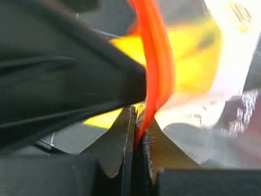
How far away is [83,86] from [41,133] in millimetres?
20

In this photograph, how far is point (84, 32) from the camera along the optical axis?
0.087 metres

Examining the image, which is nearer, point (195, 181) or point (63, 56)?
point (195, 181)

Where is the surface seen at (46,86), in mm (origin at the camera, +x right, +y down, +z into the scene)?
(-26, -4, 93)

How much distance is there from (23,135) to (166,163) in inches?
1.82

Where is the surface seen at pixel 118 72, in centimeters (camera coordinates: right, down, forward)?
(-0.4, -0.9, 10.2)

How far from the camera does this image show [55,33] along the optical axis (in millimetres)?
85

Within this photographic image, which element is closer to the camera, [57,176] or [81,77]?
[57,176]

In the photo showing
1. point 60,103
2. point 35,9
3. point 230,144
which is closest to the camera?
point 35,9

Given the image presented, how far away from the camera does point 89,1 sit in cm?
18.1

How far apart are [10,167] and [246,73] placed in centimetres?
31.6

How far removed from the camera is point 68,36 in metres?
0.087

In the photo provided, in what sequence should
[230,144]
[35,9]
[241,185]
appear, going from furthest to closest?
1. [230,144]
2. [35,9]
3. [241,185]

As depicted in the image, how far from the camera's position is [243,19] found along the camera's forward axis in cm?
30.8

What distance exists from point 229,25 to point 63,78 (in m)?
0.263

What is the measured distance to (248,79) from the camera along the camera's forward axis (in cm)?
31.7

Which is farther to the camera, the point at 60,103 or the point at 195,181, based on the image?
the point at 60,103

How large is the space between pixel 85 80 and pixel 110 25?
0.976ft

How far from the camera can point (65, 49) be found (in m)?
0.089

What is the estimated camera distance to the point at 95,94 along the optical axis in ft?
0.336

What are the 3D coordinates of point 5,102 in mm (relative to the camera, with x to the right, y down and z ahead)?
(-38, 1, 91)

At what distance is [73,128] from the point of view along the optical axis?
0.426 metres

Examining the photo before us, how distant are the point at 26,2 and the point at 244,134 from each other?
302 millimetres
